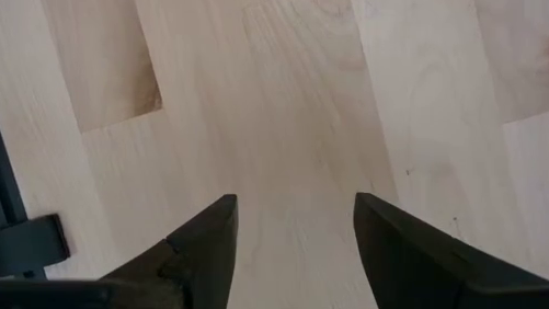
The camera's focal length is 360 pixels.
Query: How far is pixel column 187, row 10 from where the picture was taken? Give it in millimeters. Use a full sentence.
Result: Looking through the camera, pixel column 187, row 10 is about 156 millimeters away.
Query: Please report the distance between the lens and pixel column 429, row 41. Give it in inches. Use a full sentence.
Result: Measured from the camera, pixel column 429, row 41 is 5.8 inches away.
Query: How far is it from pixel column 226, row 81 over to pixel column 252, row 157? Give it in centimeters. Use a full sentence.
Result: Measured in 3D, the distance from pixel column 226, row 81 to pixel column 252, row 157 is 3.6 centimeters.
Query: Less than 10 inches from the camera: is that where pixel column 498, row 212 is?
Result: yes
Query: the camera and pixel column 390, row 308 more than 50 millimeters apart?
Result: yes
